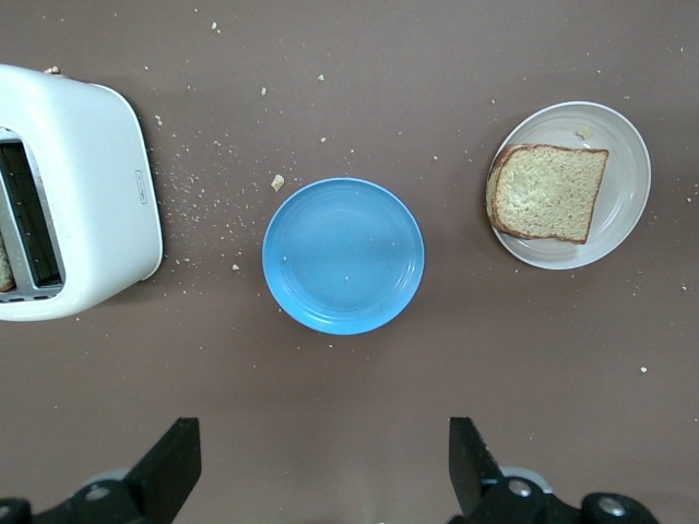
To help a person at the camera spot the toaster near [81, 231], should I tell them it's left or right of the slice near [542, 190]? left
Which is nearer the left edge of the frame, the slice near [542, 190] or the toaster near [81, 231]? the toaster
